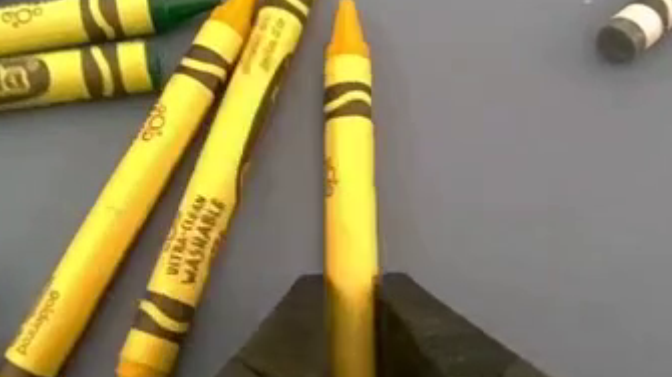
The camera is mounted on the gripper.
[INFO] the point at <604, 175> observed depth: 119 mm
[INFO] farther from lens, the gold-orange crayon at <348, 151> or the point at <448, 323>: the gold-orange crayon at <348, 151>
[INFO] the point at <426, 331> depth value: 83 mm
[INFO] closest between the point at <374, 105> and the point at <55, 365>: the point at <55, 365>
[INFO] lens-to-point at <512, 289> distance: 112 mm
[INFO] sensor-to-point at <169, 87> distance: 110 mm
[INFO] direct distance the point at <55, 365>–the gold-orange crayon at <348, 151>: 58 mm
